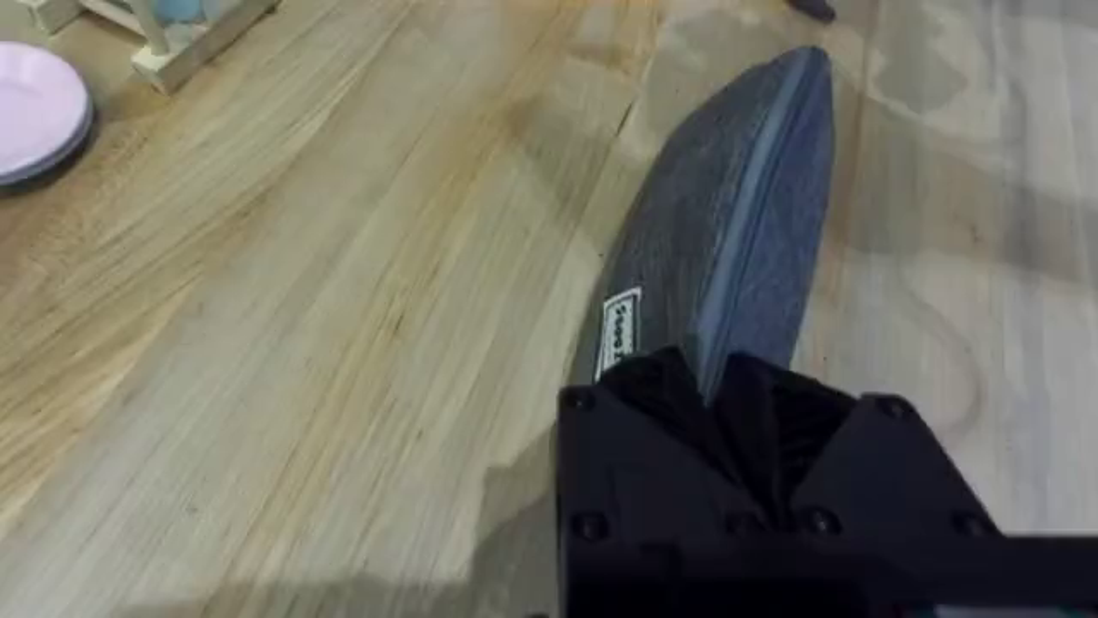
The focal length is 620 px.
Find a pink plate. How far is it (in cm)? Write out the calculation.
Pixel: (35, 105)
Edges: (48, 50), (48, 179)
Span in pixels = 179 - 50 = 129 px
Real span ≈ 6.0 cm
Depth = focal length × real span / span in pixels = 620 × 6.0 / 129 = 28.8 cm
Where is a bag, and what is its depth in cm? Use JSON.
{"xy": [738, 224], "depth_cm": 21.6}
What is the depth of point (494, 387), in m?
0.262
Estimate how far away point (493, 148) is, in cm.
32.2
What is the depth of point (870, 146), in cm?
37.5
